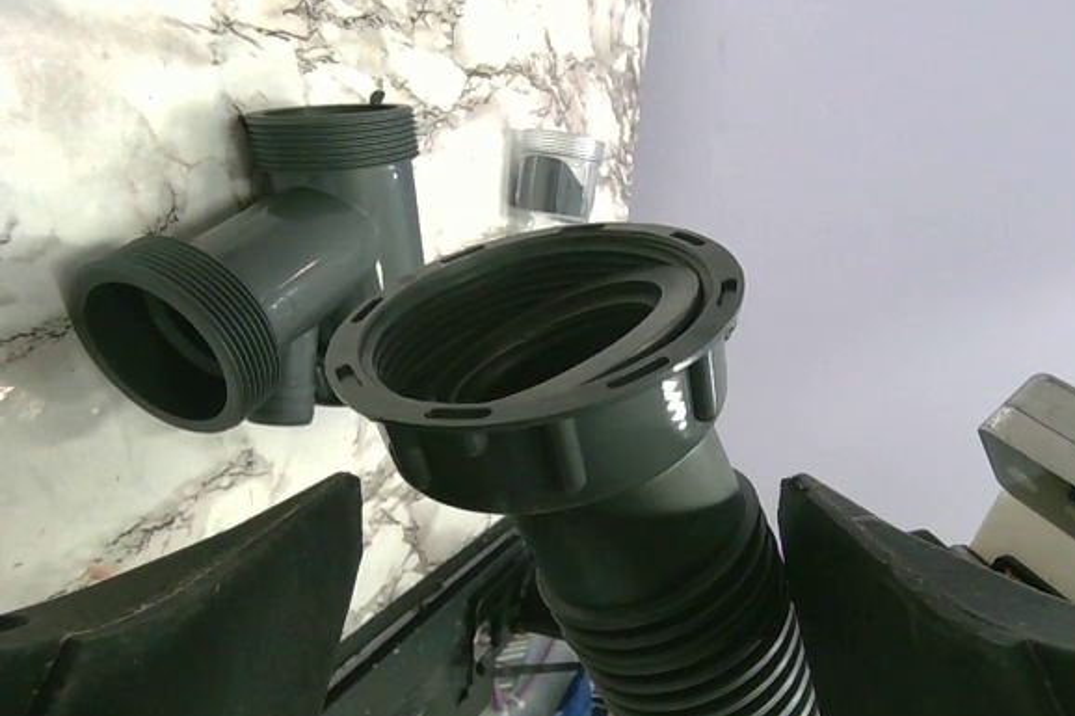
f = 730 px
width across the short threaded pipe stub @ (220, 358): 0.054 meters.
